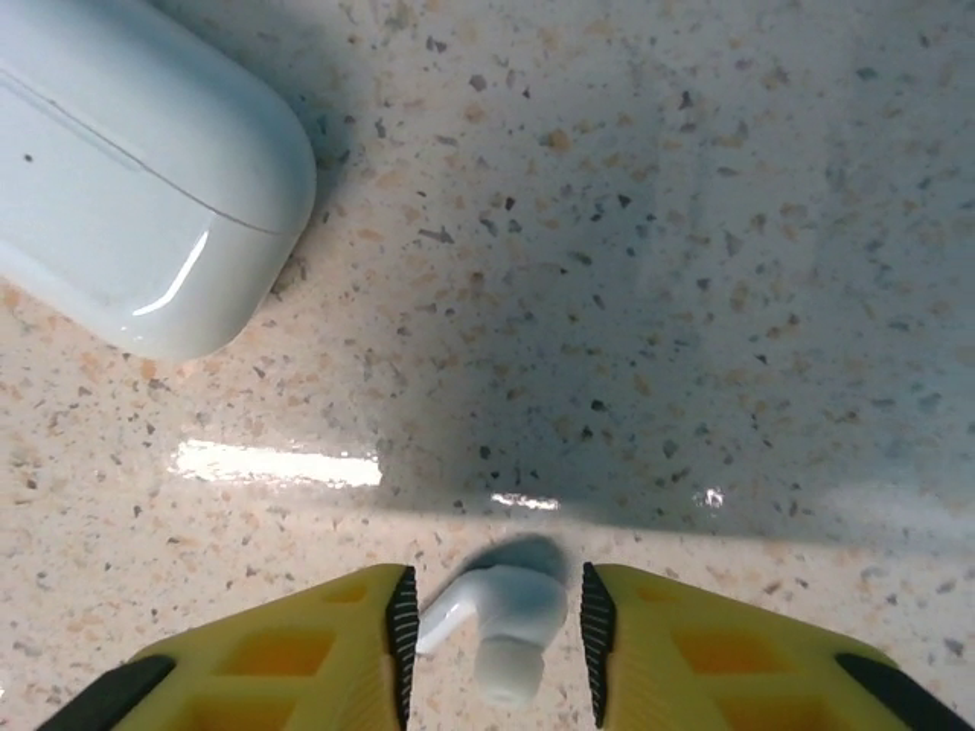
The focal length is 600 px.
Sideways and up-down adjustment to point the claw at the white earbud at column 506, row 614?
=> Right: 0.1 cm, then down: 1.0 cm.
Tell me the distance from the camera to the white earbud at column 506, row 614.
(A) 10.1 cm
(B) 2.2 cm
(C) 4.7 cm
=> A
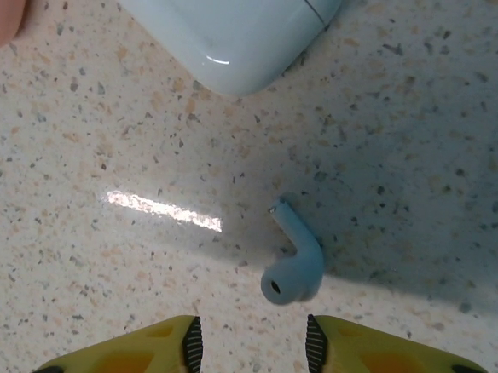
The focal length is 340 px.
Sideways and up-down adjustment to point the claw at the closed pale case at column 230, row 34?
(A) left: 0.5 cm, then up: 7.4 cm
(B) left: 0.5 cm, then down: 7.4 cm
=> A
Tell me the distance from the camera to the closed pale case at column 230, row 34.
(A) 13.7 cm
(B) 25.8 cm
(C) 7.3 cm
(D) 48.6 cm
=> C
